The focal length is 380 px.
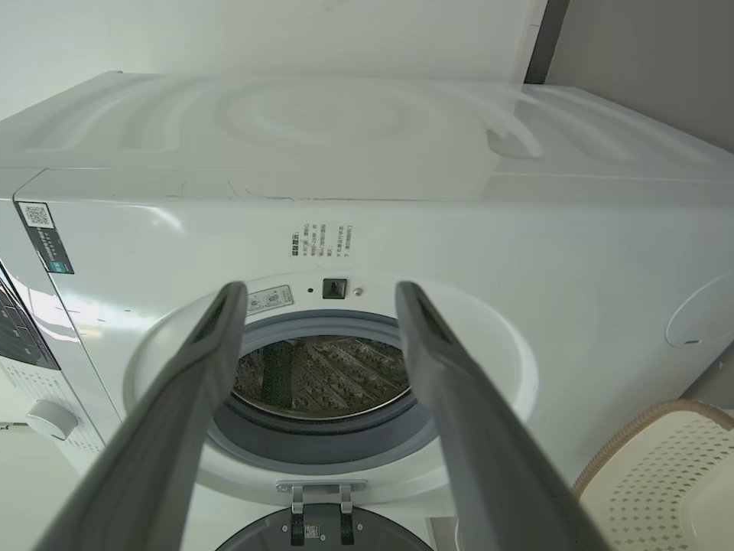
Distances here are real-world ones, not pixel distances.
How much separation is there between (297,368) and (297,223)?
1.678 ft

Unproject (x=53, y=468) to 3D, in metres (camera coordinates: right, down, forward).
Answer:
(-0.990, 0.618, 1.061)

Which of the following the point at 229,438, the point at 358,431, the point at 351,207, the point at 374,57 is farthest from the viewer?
the point at 374,57

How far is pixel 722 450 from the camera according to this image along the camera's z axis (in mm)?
464

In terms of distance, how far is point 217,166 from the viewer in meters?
0.307

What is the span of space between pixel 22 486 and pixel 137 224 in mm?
1366

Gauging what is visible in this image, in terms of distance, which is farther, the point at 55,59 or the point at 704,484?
the point at 55,59

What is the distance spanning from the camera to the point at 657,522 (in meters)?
0.530

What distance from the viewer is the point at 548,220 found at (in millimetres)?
316

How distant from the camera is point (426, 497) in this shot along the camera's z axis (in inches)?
24.31

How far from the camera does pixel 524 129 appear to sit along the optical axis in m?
0.478

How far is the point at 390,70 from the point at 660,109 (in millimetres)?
458

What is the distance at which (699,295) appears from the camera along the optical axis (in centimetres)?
40.0

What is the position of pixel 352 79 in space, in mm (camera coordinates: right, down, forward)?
(-27, -358, 685)

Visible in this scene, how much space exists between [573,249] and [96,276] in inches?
15.66

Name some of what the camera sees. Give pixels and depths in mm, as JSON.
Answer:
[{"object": "basket", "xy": [670, 460], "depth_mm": 483}, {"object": "drum", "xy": [319, 374], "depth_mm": 730}]

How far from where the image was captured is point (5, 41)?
58.8 centimetres
